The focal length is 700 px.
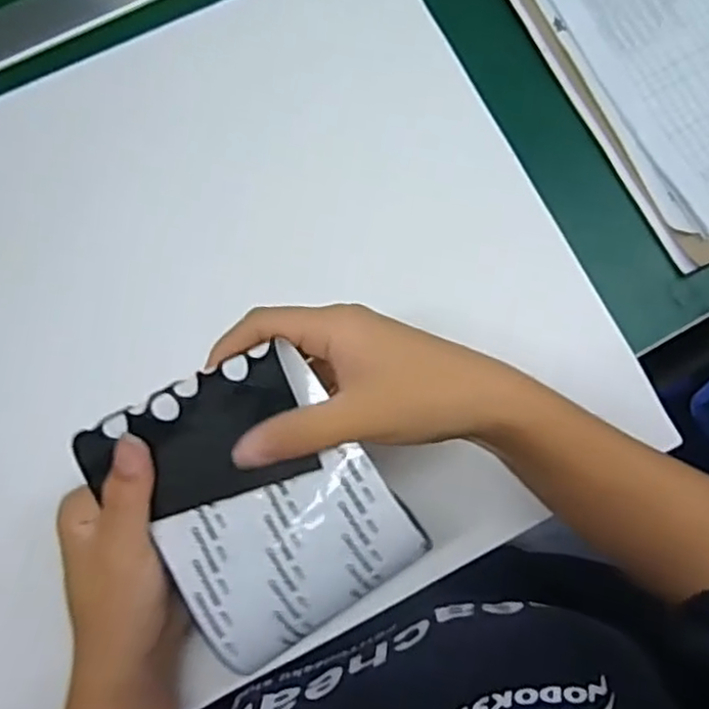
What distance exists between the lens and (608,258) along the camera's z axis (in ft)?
1.34

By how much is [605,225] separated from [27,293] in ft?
1.24

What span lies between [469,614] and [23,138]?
1.283 feet

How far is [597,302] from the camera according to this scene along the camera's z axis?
403 millimetres

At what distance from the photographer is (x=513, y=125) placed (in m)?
0.43

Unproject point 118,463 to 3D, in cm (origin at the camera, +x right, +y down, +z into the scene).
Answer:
(-9.7, 4.5, 30.7)

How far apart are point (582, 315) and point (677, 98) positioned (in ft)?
0.50

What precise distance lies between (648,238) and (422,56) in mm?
182

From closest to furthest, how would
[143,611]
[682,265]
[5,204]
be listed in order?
1. [143,611]
2. [682,265]
3. [5,204]

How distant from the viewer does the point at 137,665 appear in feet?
1.07

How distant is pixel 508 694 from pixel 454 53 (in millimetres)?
361

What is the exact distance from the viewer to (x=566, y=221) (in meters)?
0.41

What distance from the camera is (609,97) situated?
16.52 inches

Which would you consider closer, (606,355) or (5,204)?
(606,355)

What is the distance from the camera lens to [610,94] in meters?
0.42

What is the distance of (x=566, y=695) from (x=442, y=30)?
0.38 m

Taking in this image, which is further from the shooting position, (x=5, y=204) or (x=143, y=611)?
(x=5, y=204)

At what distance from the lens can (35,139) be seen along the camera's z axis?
0.46m

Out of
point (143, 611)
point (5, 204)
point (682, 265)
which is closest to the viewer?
point (143, 611)

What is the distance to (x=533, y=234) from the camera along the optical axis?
0.41 meters

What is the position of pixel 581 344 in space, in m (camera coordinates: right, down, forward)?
(0.138, -0.007, 0.409)

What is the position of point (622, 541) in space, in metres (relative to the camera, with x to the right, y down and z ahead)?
(0.124, 0.085, 0.313)
